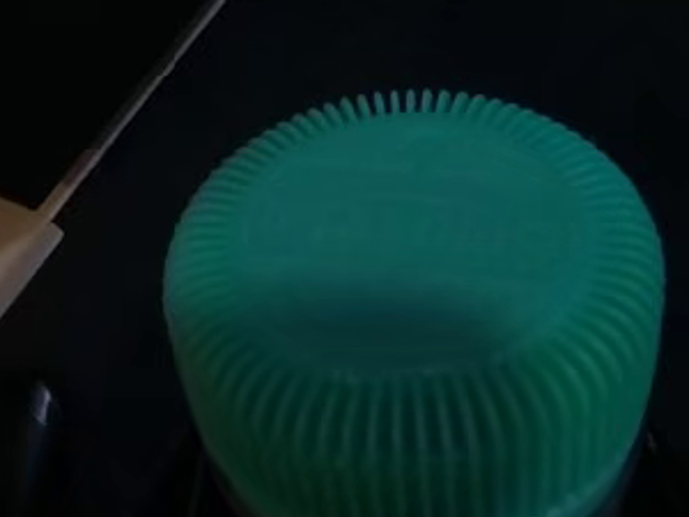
The distance from the camera to the green ribbed cap at (414, 325) is 6cm.
The distance separating point (382, 515) and point (566, 37) is roughly 57cm.
The picture puts point (382, 515) at a depth of 6cm.
